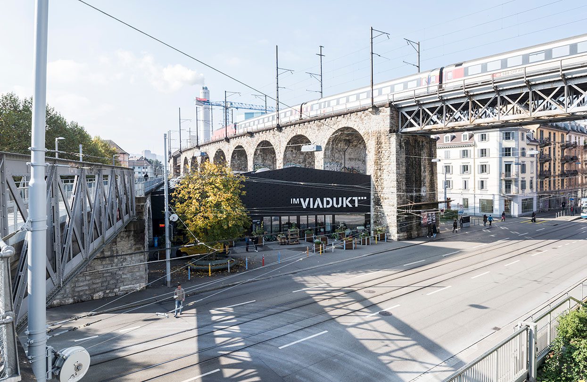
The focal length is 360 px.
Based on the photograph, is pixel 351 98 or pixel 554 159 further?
pixel 554 159

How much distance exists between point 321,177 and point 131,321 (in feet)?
71.9

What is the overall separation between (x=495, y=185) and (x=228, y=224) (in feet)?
144

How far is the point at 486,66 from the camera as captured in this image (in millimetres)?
28000

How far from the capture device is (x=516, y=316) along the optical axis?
14.3m

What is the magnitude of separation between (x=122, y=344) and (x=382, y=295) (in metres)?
11.3

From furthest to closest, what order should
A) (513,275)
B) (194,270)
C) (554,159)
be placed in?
(554,159) > (194,270) > (513,275)

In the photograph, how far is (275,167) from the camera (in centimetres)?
5412

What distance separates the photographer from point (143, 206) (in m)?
21.0

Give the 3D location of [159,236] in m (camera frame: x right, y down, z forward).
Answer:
(-11.54, 3.87, 31.06)

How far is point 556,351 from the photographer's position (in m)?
11.0

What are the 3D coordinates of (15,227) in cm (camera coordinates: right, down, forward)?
(-496, 64, 646)

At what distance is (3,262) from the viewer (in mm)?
3869

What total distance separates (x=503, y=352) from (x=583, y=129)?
78603 mm

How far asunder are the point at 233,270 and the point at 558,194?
62.5m

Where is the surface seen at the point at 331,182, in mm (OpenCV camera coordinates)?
(3550, -821, 34031)

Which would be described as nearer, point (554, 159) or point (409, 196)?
point (409, 196)

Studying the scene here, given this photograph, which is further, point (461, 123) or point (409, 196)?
point (409, 196)

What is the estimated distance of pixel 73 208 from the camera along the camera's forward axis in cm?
868

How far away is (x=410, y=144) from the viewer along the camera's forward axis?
112 feet

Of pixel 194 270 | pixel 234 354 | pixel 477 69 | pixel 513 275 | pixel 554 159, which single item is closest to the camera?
pixel 234 354

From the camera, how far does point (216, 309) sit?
16188 millimetres

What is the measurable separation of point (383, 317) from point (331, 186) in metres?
20.2
